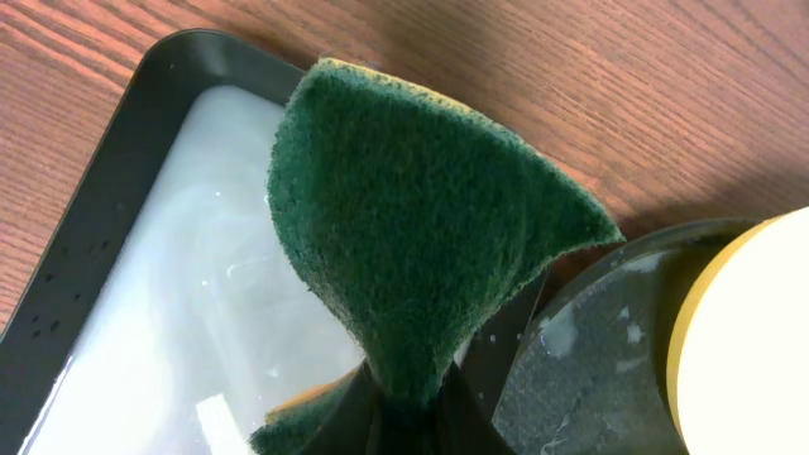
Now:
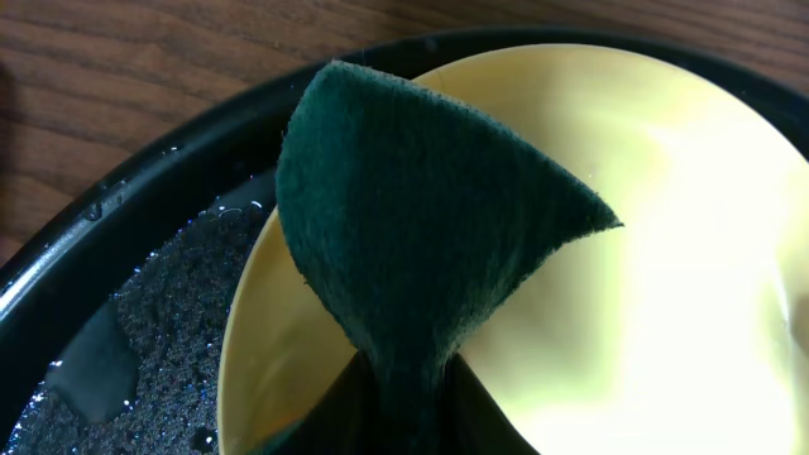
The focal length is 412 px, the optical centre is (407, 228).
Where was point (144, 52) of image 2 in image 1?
[592, 181]
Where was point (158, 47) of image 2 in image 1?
[599, 180]
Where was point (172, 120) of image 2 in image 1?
hidden
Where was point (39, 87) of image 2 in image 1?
hidden
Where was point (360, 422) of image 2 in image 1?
on the gripper
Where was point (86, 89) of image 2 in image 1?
hidden
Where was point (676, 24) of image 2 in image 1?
out of view
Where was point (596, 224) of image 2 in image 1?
on the gripper
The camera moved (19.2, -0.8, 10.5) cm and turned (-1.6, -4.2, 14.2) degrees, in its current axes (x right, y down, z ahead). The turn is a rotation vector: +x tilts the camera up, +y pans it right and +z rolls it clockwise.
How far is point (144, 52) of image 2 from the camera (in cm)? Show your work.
Match in image 1: (592, 181)
Lens distortion: small
Without the rotation = (592, 181) rotated by (1.6, 4.2, -14.2) degrees = (611, 118)
Parallax in x = 611 - 144 = 467 px
Pixels from centre = 611 - 407 = 204 px
Depth = (focal length · move right - pixels from centre · move ahead) / parallax = (412 · 19.2 - 204 · 10.5) / 467 = (7910.4 - 2142) / 467 = 5768.4 / 467 = 12.4 cm
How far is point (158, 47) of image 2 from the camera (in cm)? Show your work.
Match in image 1: (599, 180)
Lens distortion: small
Without the rotation = (599, 180) rotated by (1.6, 4.2, -14.2) degrees = (618, 115)
Parallax in x = 618 - 158 = 460 px
Pixels from centre = 618 - 407 = 211 px
Depth = (focal length · move right - pixels from centre · move ahead) / parallax = (412 · 19.2 - 211 · 10.5) / 460 = (7910.4 - 2215.5) / 460 = 5694.9 / 460 = 12.4 cm
